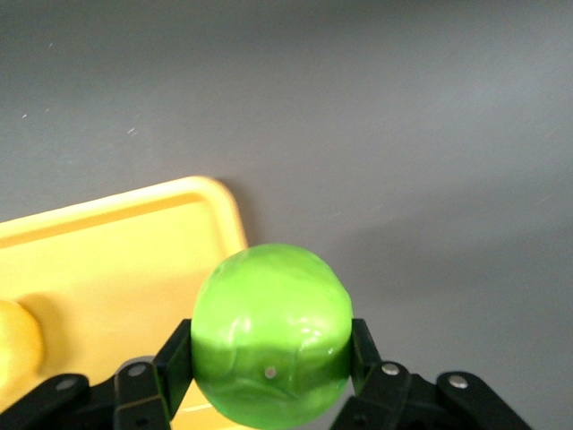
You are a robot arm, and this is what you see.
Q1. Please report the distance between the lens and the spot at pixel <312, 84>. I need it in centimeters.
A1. Around 32.7 centimeters

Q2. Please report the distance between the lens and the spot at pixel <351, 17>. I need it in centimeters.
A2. Around 32.0 centimeters

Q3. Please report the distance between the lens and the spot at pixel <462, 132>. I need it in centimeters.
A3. Around 33.3 centimeters

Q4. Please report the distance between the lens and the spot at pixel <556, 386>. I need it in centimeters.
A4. Around 36.5 centimeters

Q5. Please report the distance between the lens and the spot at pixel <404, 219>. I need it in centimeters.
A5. Around 34.3 centimeters

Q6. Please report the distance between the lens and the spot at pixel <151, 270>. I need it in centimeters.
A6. Around 34.4 centimeters

